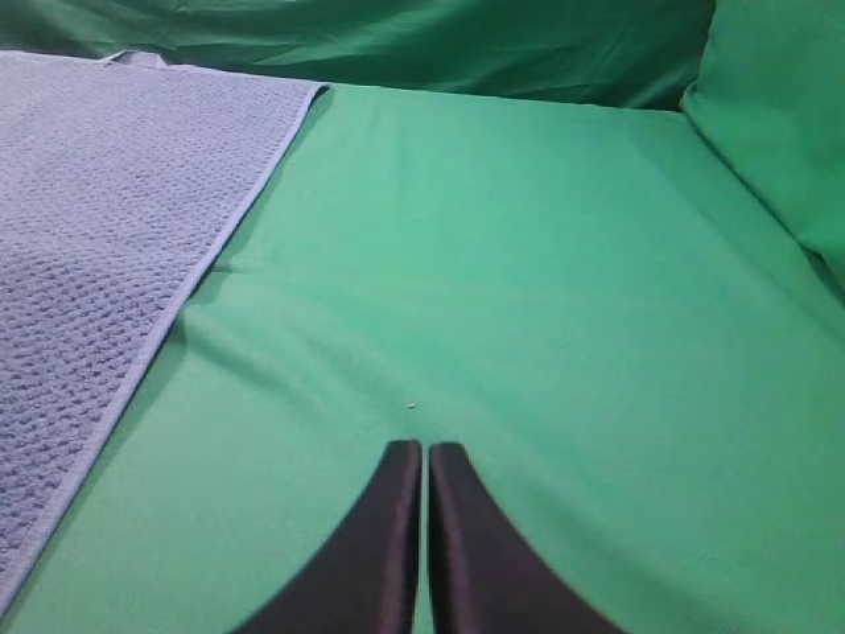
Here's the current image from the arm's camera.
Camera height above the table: 23 cm
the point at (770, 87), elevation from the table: 7 cm
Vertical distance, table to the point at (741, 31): 9 cm
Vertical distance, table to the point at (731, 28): 9 cm
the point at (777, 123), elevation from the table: 5 cm
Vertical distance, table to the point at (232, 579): 0 cm
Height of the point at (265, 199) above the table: 0 cm
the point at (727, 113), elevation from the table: 3 cm
